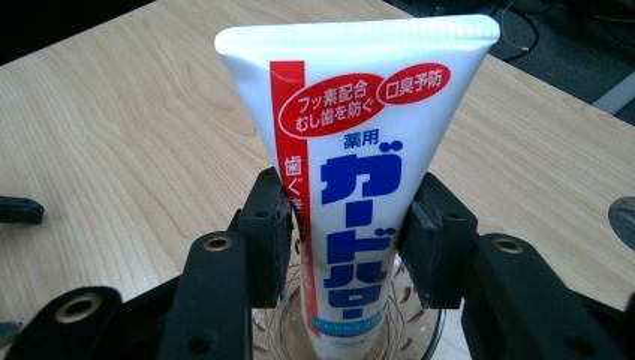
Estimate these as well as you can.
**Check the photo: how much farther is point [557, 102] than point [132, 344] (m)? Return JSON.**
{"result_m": 0.227}

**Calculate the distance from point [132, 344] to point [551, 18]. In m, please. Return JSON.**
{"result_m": 1.911}

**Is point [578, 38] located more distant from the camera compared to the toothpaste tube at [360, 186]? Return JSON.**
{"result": true}

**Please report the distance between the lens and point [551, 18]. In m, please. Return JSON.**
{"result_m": 1.443}

